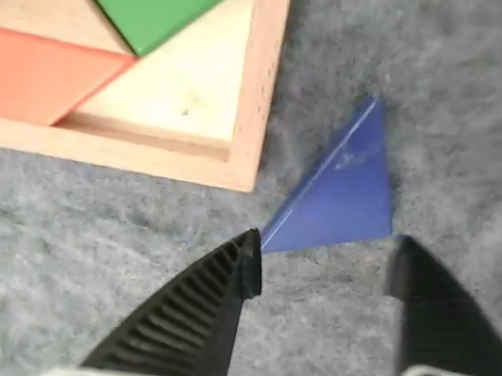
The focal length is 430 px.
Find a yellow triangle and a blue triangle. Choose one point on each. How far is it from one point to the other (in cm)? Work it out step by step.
Yellow triangle: pixel (180, 91), depth: about 13.5 cm
Blue triangle: pixel (340, 204), depth: about 14.8 cm
Offset in the image plane: about 6.3 cm
Depth offset = 14.8 - 13.5 = 1.3 cm
Total distance = sqrt(offset in the image plane^2 + depth offset^2) = sqrt(6.3^2 + 1.3^2) = 6.4 cm
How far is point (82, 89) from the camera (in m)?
0.130
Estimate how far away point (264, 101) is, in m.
0.130
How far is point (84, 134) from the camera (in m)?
0.137
